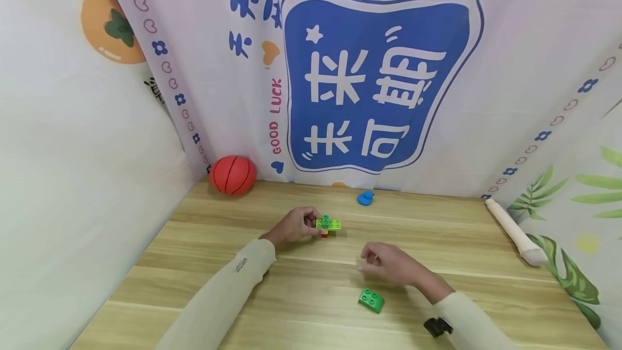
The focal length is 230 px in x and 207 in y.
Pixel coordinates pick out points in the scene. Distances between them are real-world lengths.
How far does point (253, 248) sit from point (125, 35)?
0.534 m

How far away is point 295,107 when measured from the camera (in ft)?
1.860

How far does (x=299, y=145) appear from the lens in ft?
2.138

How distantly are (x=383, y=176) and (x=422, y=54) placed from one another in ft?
1.277

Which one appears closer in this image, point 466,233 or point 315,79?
point 315,79

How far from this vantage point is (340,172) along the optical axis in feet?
2.457

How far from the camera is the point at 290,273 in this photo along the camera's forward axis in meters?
0.544

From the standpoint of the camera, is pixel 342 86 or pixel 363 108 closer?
pixel 342 86

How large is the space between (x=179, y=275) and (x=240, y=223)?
0.628 ft

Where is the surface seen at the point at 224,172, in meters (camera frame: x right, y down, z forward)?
(-0.261, -0.008, 0.646)

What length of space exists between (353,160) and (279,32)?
40.0 centimetres

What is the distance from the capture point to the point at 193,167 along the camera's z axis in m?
0.735

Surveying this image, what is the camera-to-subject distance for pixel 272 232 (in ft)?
1.716

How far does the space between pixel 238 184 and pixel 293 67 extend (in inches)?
14.52

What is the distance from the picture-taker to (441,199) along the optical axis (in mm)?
771

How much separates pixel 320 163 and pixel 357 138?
13.9 cm

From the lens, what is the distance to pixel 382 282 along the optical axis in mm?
521

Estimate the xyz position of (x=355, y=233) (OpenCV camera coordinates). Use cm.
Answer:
(10.1, 17.6, 64.0)

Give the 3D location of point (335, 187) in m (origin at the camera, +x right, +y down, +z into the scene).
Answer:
(0.060, 0.047, 0.811)

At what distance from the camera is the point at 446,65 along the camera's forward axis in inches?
19.40

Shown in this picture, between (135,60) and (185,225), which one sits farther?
(185,225)

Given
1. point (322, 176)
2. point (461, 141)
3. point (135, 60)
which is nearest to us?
point (135, 60)

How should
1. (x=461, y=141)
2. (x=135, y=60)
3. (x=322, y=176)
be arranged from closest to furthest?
(x=135, y=60), (x=461, y=141), (x=322, y=176)
